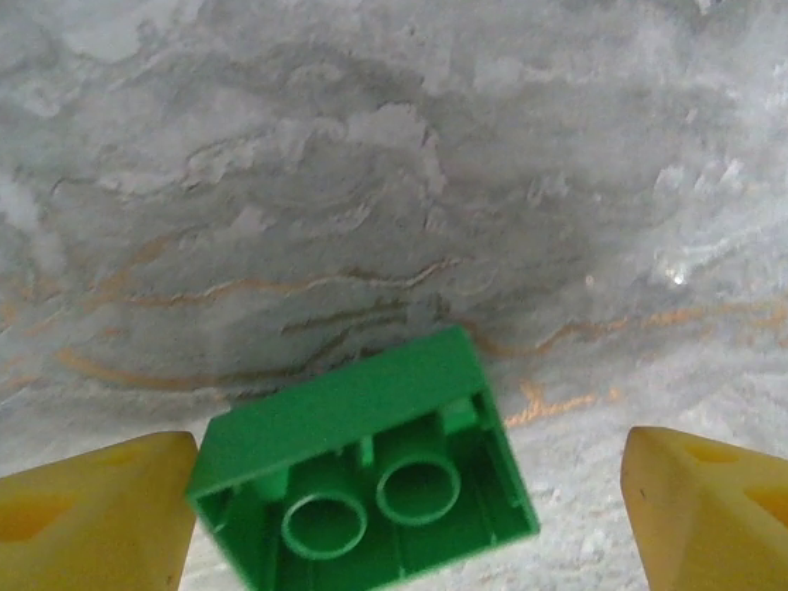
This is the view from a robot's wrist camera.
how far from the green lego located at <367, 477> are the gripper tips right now Approximately 0.007 metres.
